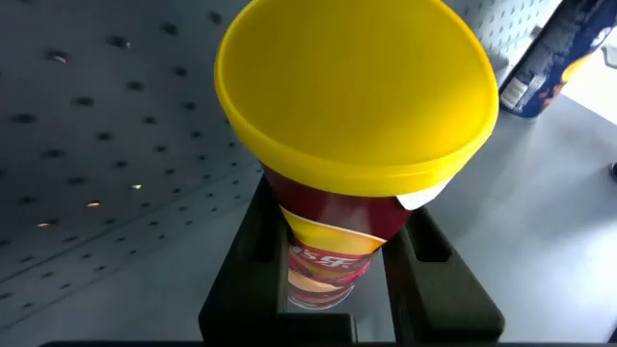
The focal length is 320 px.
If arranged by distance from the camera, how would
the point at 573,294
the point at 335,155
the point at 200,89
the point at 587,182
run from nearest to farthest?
the point at 335,155 < the point at 200,89 < the point at 573,294 < the point at 587,182

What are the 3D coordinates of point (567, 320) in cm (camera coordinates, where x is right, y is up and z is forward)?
(21.7, -12.0, 26.4)

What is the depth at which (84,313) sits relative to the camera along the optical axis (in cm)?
24.9

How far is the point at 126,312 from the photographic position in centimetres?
25.2

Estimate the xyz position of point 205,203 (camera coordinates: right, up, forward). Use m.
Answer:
(-0.090, -0.024, 0.280)

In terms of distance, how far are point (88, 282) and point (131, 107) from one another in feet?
0.562

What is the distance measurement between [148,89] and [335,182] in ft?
0.532

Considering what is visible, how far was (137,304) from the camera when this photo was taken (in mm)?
256

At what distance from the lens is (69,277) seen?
245mm

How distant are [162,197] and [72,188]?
2.36 inches

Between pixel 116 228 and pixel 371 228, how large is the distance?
0.230 meters

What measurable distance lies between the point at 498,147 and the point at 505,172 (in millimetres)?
40

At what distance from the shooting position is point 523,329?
256mm

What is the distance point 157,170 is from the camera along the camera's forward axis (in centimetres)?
22.2

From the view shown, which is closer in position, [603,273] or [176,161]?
[176,161]

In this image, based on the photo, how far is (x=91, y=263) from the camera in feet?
0.816

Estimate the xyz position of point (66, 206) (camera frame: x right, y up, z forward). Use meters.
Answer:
(-0.152, -0.019, 0.199)

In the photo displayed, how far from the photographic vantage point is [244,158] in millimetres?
270

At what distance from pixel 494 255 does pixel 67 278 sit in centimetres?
36.5

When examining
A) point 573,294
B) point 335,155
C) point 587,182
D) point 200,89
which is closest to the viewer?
point 335,155

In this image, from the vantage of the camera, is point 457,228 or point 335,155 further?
point 457,228

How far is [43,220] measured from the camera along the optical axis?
197 mm
